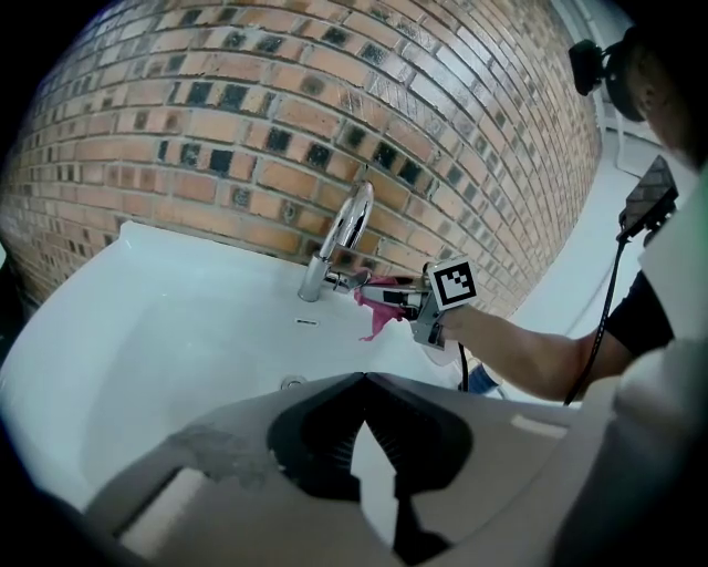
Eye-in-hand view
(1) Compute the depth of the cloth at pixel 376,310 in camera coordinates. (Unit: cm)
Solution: ~31.6 centimeters
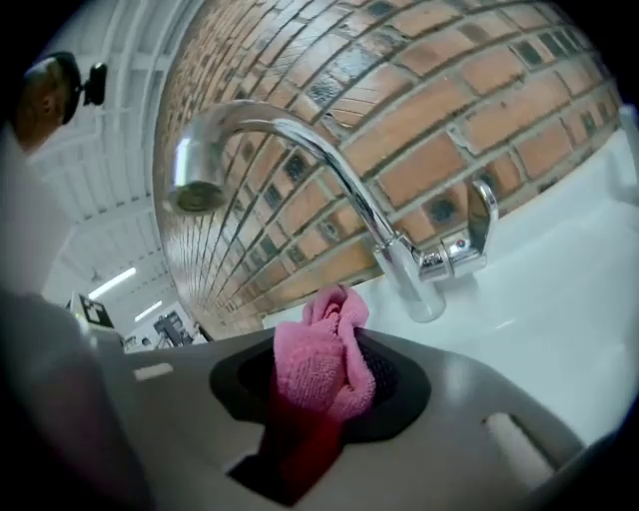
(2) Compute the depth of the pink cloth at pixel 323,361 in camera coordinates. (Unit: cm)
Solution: ~6.4 centimeters
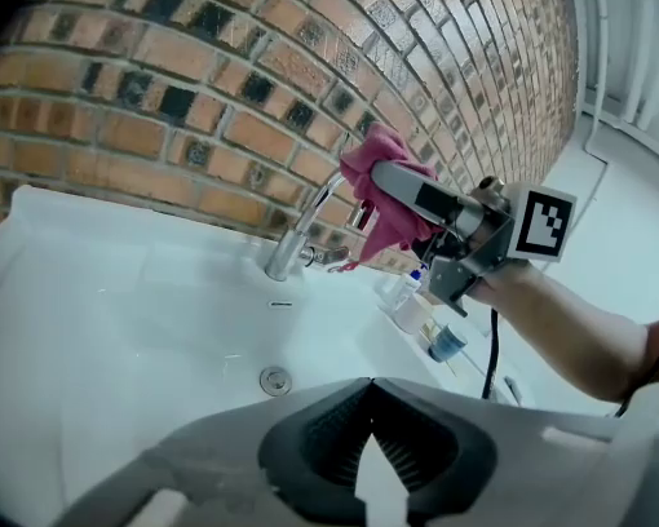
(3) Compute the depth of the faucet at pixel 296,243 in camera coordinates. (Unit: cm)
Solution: ~35.6 centimeters
